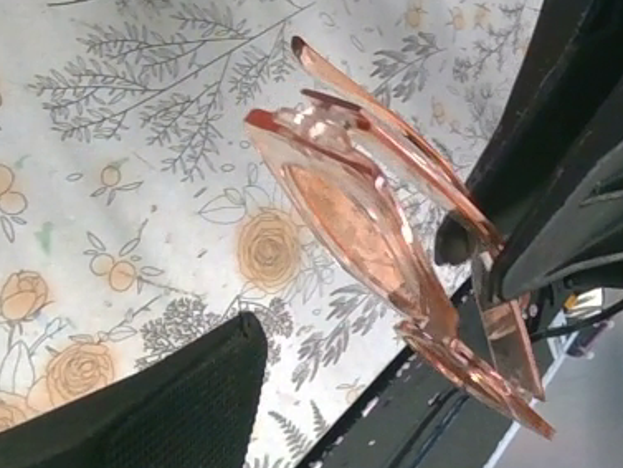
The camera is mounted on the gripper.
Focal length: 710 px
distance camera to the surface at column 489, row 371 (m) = 0.197
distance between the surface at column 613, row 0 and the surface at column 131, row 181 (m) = 0.213
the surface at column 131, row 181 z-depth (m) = 0.325
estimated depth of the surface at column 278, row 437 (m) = 0.379
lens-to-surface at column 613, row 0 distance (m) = 0.196
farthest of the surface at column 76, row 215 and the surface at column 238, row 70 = surface at column 238, row 70
